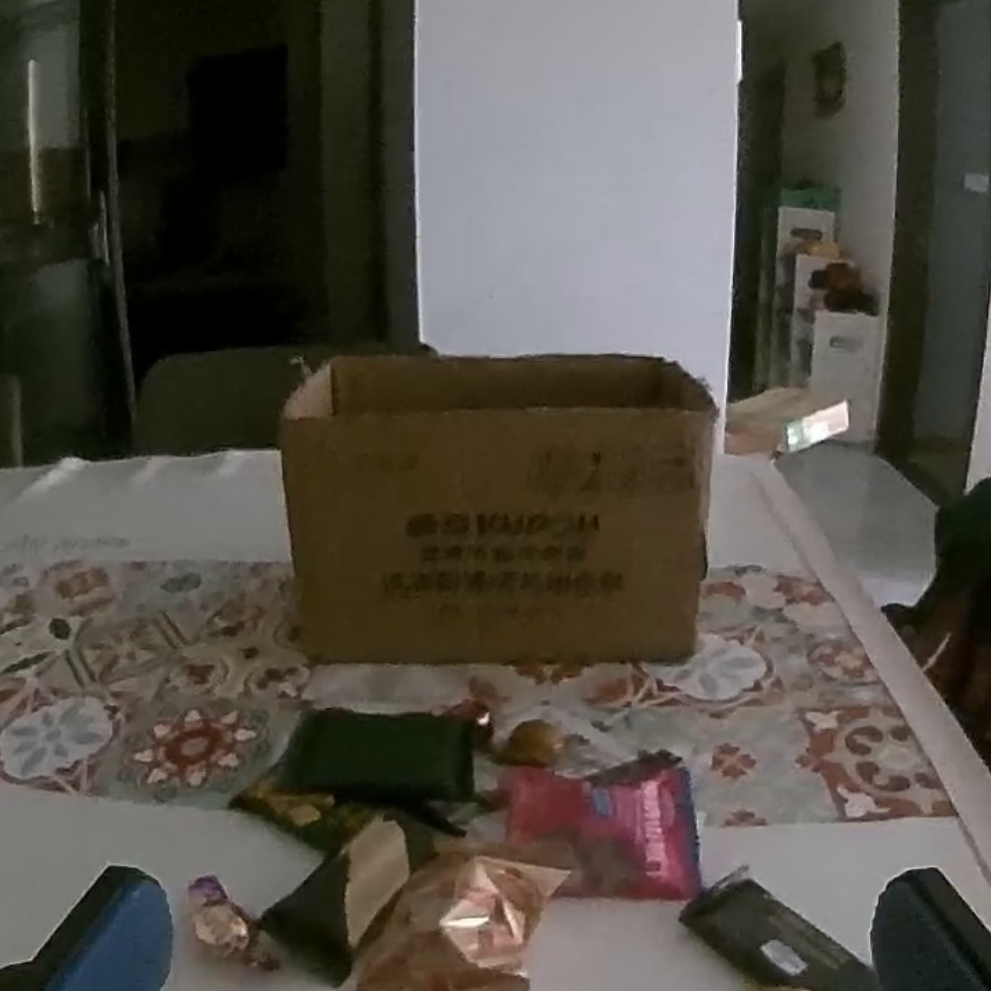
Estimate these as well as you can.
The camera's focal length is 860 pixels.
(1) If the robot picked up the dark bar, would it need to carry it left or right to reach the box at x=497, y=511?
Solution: left
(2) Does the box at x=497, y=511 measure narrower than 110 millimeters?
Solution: No.
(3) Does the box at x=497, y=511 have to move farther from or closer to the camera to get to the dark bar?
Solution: closer
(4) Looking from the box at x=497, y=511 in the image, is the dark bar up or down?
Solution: down
